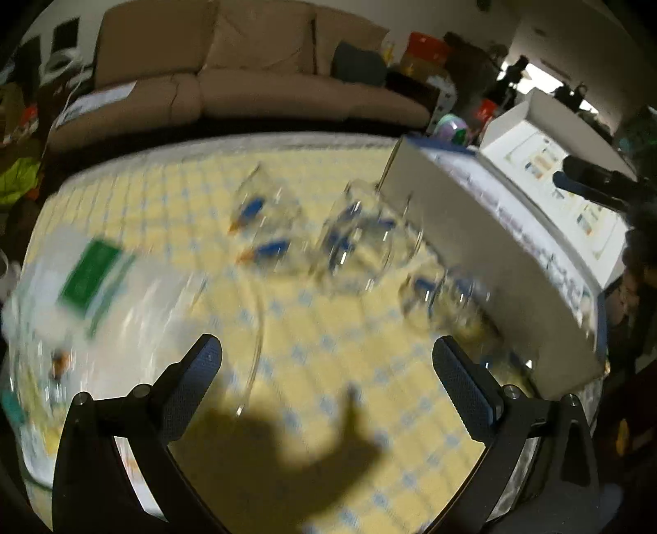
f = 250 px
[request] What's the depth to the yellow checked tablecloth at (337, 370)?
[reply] 19.7 cm
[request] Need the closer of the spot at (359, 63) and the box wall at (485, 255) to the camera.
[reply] the box wall at (485, 255)
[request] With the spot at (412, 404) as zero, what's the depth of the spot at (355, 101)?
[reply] 77.7 cm
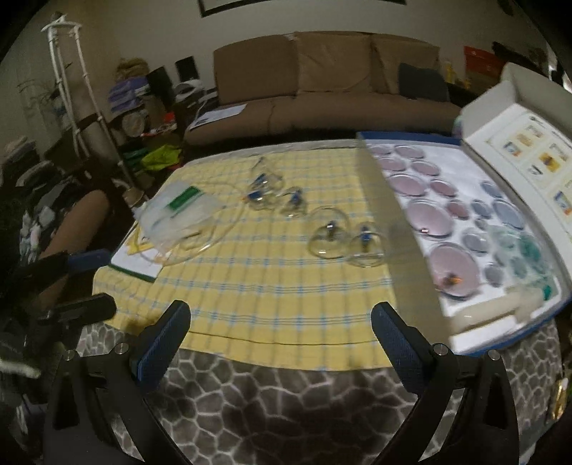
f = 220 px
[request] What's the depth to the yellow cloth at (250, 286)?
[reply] 30.6 cm
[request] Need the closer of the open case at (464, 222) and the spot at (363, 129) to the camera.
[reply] the open case at (464, 222)
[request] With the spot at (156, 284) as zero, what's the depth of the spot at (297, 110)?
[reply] 65.2 cm
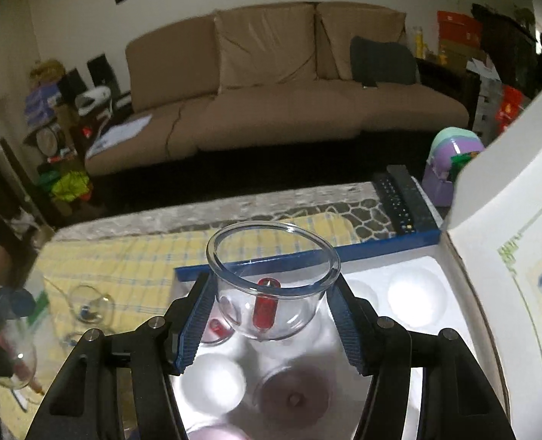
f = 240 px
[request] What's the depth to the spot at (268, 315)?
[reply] 9.2 cm
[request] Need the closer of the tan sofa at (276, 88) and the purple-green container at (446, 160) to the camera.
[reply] the purple-green container
